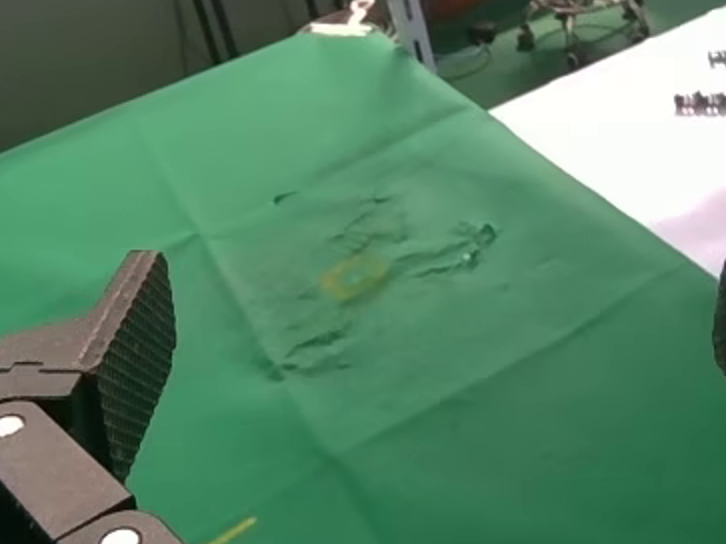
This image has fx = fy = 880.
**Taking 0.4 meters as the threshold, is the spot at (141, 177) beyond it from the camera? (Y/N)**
Y.

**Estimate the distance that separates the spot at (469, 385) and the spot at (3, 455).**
0.413 meters.

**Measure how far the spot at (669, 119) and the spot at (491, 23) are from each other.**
2.051 meters.

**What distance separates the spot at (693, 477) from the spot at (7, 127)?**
2.382 meters.

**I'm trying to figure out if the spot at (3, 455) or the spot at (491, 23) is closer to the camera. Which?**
The spot at (3, 455).

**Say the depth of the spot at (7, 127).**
2.445 meters.

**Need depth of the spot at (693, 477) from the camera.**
0.422 meters.

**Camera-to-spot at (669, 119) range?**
0.813 meters.

